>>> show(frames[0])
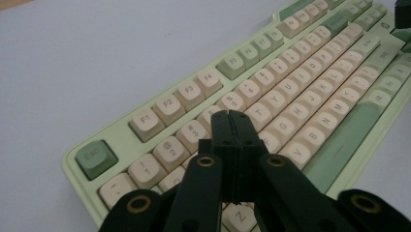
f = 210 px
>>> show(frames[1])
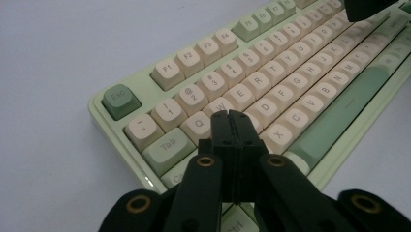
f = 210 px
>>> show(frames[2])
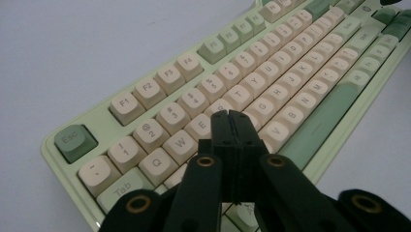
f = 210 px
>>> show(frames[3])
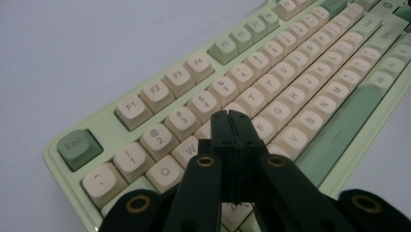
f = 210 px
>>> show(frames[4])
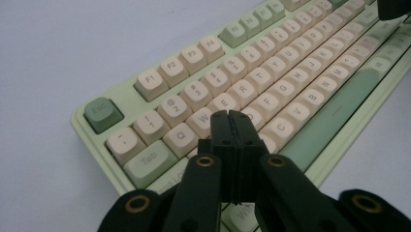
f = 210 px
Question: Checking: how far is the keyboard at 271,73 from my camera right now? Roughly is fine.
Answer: Approximately 16 cm.

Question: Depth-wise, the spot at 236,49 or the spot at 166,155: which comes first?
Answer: The spot at 166,155.

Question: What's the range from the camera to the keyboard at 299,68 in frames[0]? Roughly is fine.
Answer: Approximately 18 cm.

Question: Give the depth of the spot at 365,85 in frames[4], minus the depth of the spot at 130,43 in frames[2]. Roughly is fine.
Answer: -7 cm.

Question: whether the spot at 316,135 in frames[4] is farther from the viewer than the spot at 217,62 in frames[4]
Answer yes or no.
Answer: No.

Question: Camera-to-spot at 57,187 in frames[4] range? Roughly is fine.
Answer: Approximately 14 cm.

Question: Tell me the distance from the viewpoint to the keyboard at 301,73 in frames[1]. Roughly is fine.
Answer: Approximately 16 cm.

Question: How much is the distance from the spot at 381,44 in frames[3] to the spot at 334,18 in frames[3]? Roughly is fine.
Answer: Approximately 5 cm.

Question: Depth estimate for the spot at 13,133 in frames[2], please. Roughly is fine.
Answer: Approximately 17 cm.

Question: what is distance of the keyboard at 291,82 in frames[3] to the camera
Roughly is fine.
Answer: Approximately 16 cm.

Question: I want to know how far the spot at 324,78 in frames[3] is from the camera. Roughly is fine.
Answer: Approximately 16 cm.

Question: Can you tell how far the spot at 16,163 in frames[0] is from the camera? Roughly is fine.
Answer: Approximately 16 cm.

